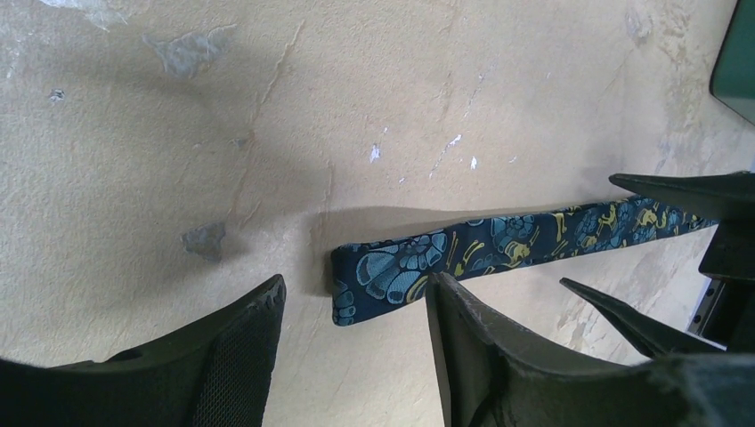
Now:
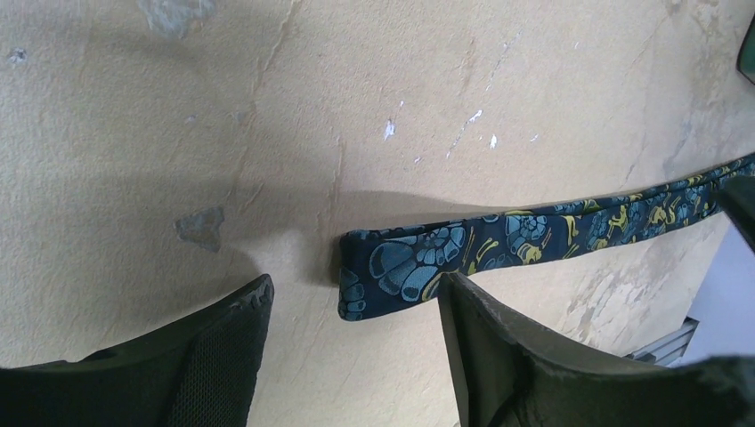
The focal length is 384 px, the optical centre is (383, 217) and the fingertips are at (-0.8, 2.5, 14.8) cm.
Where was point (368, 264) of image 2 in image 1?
[356, 273]
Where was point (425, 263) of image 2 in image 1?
[408, 269]
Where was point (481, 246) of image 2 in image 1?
[467, 249]
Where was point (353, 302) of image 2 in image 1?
[344, 308]
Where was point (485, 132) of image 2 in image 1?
[465, 154]
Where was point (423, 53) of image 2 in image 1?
[404, 85]
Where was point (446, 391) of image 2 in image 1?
[436, 404]
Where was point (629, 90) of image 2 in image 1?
[604, 114]
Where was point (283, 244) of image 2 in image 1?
[278, 257]
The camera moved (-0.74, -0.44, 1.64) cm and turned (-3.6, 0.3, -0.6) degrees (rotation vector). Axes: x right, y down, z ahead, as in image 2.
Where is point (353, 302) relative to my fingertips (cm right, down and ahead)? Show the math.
Same point in image 1: (344, 308)
Lens distortion: small, but the shift is too small to rely on once the turn is undone
Depth by eye ≈ 17.3 cm
Right of the camera = (x - centre x) * depth / focal length = (353 - 383) * 17.3 / 384 = -1.4 cm
Down from the camera = (y - centre y) * depth / focal length = (302 - 217) * 17.3 / 384 = 3.8 cm
From the fingertips = (right, down, depth) - fingertips = (-1.4, 3.8, 17.3) - (-0.8, 2.5, 14.8) = (-0.6, 1.3, 2.5) cm
Would the fingertips close on that exact spot? no
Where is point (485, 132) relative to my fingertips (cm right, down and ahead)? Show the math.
Same point in image 1: (465, 154)
Lens distortion: small
Corrected for the turn = (465, 154) rotated by (3.6, -0.3, 0.6) degrees = (465, 130)
Disparity in x = 465 - 485 = -20 px
Pixels from centre = 465 - 383 = 82 px
Depth = (focal length * move right - pixels from centre * move ahead) / disparity = (384 * (-0.74) - 82 * 1.64) / (-20) = (-284.16 - 134.48) / (-20) = -418.64 / (-20) = 20.9 cm
Right of the camera = (x - centre x) * depth / focal length = (485 - 383) * 20.9 / 384 = 5.6 cm
Down from the camera = (y - centre y) * depth / focal length = (132 - 217) * 20.9 / 384 = -4.6 cm
From the fingertips = (right, down, depth) - fingertips = (5.6, -4.6, 20.9) - (-0.8, 2.5, 14.8) = (6.4, -7.1, 6.1) cm
Would the fingertips close on that exact spot? no
